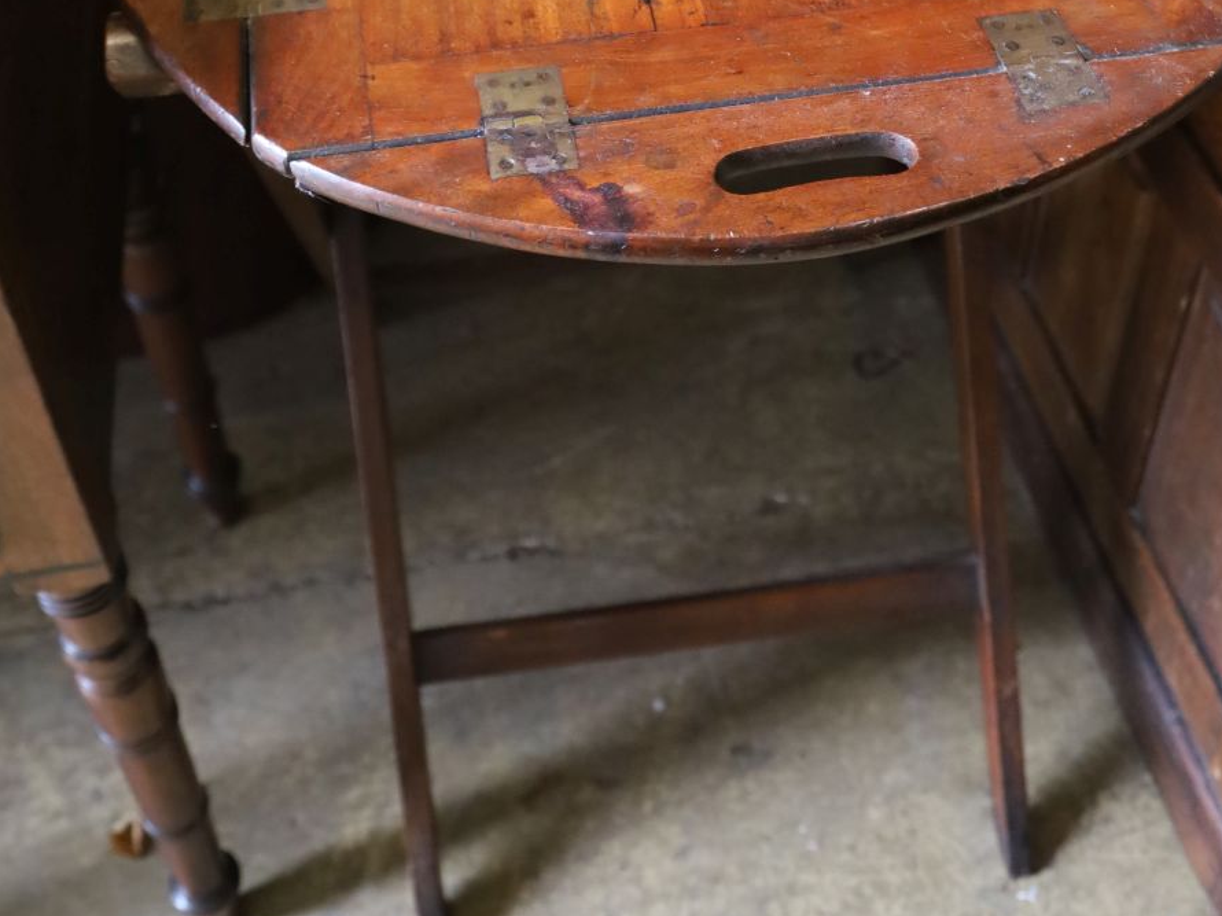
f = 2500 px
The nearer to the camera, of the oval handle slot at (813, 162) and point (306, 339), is the oval handle slot at (813, 162).
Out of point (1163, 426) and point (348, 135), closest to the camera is point (348, 135).
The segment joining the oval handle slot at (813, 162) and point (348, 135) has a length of 0.9 feet.
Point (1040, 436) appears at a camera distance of 7.1 feet.
